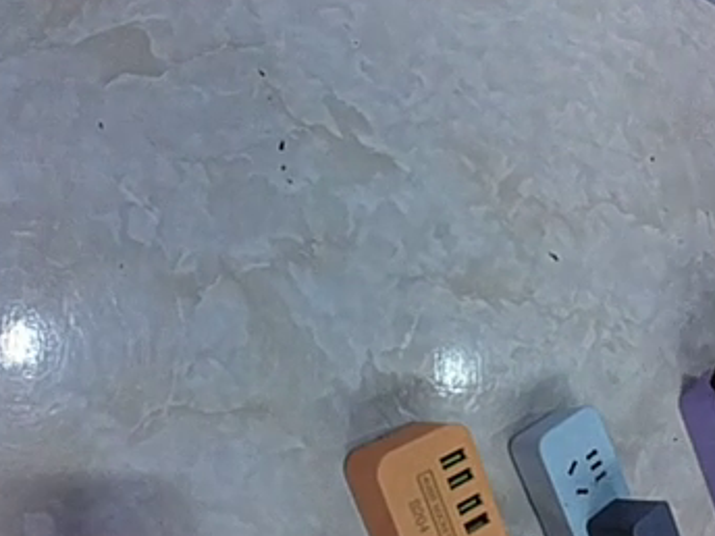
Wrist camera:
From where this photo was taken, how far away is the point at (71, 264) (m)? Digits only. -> 0.284
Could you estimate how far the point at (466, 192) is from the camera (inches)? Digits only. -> 14.7
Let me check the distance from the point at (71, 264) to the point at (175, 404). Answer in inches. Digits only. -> 2.8
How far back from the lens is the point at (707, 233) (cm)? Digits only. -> 45.9
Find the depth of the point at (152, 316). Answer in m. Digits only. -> 0.294
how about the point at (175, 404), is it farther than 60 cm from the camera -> no
